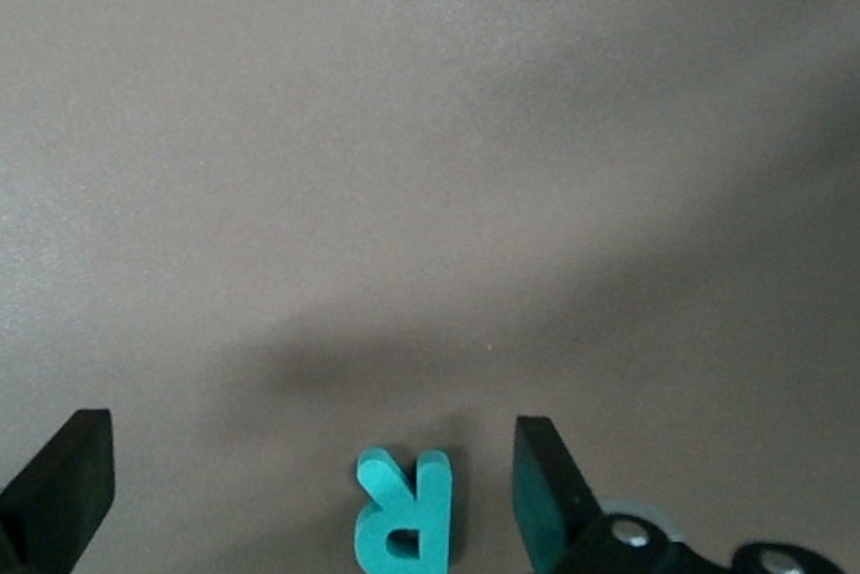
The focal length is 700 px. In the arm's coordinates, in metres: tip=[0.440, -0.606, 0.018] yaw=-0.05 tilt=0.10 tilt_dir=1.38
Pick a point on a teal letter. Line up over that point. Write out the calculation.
Teal letter: pixel (406, 521)
Spot straight below the gripper: (318, 418)
Error right in the image ~ 0.023 m
Error up in the image ~ -0.027 m
Image right, in the arm's axes = (cos(yaw), sin(yaw)) = (cos(-0.05), sin(-0.05)) = (0.999, -0.050)
Image up, in the arm's axes = (-sin(yaw), cos(yaw)) = (0.050, 0.999)
Move = error right * image right + error up * image up = 0.023 * (0.999, -0.050) + (-0.027) * (0.050, 0.999) = (0.022, -0.028) m
Goal = tip + move = (0.440, -0.606) + (0.022, -0.028) = (0.462, -0.634) m
Distance to move = sqrt(0.022**2 + (-0.028)**2) = 0.036 m
Lined up already (within 0.02 m)? 0.036 >= 0.02, so no
